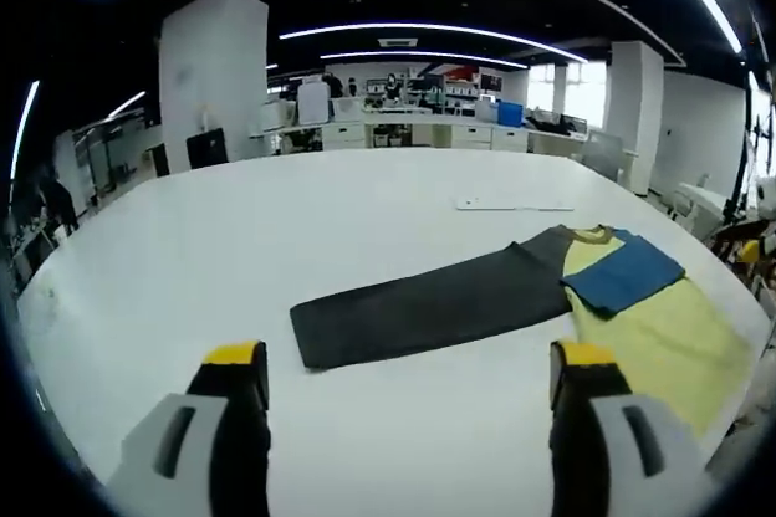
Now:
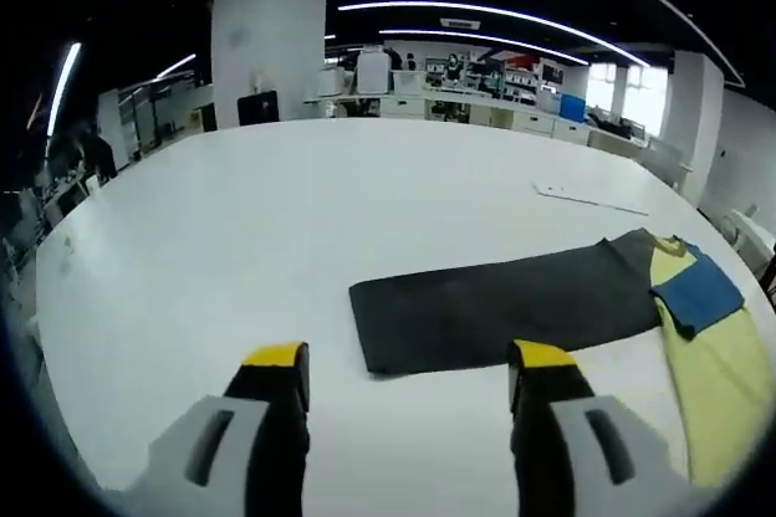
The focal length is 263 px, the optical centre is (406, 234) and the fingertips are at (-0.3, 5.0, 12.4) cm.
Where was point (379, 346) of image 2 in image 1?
[315, 350]
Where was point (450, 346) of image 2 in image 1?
[371, 344]
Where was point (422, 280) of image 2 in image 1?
[348, 297]
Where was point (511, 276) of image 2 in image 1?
[423, 286]
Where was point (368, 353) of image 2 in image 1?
[305, 355]
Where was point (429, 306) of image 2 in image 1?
[353, 316]
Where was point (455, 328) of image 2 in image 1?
[375, 331]
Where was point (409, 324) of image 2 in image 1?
[337, 332]
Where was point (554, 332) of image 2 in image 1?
[460, 327]
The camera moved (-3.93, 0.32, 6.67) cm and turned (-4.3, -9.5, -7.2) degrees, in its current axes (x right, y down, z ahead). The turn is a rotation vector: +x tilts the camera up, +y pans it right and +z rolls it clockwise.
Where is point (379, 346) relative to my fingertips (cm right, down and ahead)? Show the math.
In image 1: (315, 350)
Lens distortion: too large to triangulate
Depth ≈ 17.1 cm
Right of the camera ≈ -1.8 cm
Down from the camera ≈ 7.8 cm
From the fingertips = (right, down, depth) - fingertips = (-1.8, 7.8, 17.1) - (-0.3, 5.0, 12.4) = (-1.5, 2.8, 4.7) cm
Would closing now pinch that exact spot? no
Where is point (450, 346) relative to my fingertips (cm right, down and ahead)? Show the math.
In image 1: (371, 344)
Lens distortion: too large to triangulate
Depth ≈ 17.4 cm
Right of the camera ≈ 3.2 cm
Down from the camera ≈ 8.0 cm
From the fingertips = (right, down, depth) - fingertips = (3.2, 8.0, 17.4) - (-0.3, 5.0, 12.4) = (3.5, 3.0, 5.0) cm
Would closing now pinch that exact spot? no
